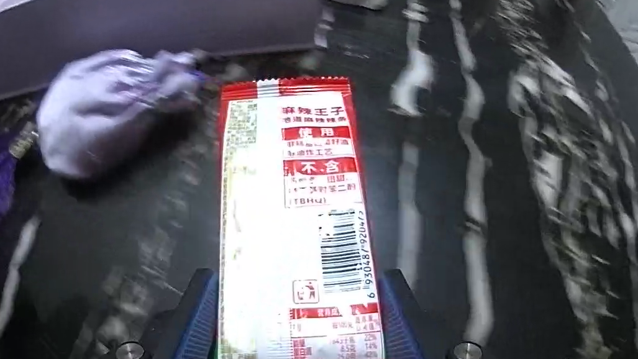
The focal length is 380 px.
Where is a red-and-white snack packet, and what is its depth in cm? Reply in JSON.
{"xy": [298, 323], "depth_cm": 10.5}
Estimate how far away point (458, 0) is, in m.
0.23
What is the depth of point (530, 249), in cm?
13.2
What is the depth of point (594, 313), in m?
0.12
